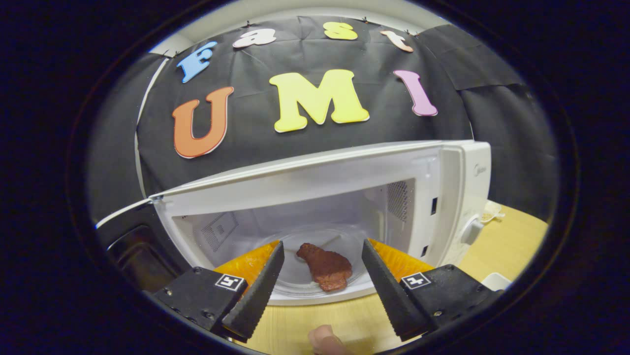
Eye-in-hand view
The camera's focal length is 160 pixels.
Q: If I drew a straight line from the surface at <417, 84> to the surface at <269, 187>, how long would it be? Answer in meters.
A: 0.834 meters
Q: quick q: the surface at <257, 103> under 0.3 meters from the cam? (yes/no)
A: No
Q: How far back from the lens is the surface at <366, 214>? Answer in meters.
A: 0.281 meters
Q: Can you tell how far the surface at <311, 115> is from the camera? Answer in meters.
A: 0.526 meters
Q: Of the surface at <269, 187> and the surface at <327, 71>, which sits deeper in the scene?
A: The surface at <327, 71>
